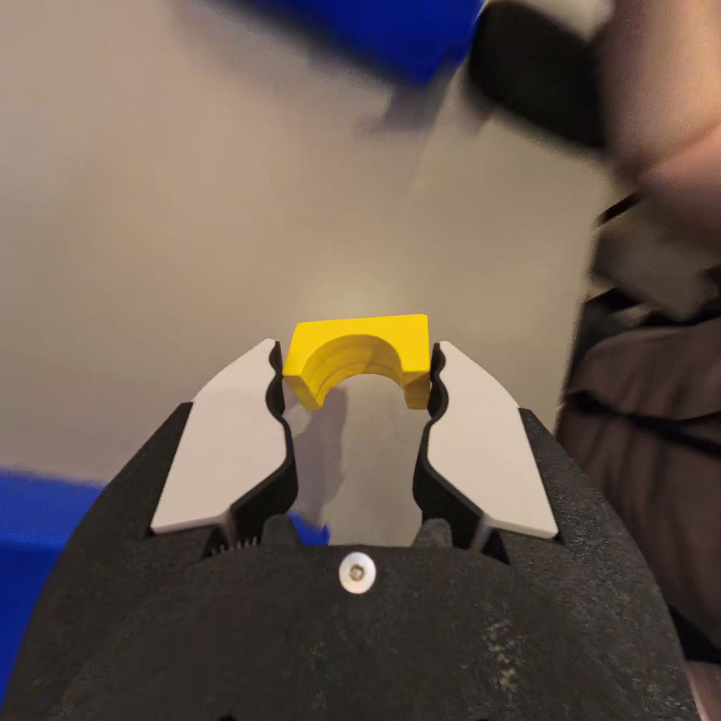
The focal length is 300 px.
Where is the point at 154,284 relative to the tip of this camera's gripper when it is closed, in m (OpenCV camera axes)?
(-0.166, -0.054, 0.101)

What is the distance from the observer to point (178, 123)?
25.5cm

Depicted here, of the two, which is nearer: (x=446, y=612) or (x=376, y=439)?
(x=446, y=612)

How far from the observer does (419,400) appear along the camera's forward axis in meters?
0.13

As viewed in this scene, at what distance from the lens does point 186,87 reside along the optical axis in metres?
0.26

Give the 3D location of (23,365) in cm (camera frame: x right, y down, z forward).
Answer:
(-25.0, 0.4, 22.4)

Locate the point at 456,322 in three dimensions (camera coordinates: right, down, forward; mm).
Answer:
(95, -38, 300)

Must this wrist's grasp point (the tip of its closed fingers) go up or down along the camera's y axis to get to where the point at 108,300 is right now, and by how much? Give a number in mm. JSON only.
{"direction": "up", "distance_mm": 40}

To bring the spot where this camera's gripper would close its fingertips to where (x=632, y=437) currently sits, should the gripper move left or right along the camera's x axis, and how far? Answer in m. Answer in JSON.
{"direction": "right", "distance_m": 0.300}

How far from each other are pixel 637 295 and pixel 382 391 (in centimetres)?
48.9

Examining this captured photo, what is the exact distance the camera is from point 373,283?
0.28m

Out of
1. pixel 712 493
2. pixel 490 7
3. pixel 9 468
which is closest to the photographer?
pixel 9 468

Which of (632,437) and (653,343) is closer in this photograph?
(632,437)

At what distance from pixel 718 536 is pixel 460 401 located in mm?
340

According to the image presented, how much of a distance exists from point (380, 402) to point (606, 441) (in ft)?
0.94

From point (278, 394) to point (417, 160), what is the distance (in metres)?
0.30

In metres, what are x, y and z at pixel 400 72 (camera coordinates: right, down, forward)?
(0.039, -0.284, 0.298)

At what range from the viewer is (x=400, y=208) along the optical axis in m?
0.29

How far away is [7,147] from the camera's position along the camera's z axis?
0.753ft

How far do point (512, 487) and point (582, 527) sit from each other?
0.045ft

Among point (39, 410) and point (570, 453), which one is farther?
point (570, 453)

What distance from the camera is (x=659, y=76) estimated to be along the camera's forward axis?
0.970ft

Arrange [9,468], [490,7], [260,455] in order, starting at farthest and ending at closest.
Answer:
1. [490,7]
2. [9,468]
3. [260,455]

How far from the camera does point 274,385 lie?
9.8cm

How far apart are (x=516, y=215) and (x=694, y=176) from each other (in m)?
0.19

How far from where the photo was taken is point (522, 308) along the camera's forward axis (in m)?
0.32

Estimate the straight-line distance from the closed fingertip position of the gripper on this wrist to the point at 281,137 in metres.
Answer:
0.24
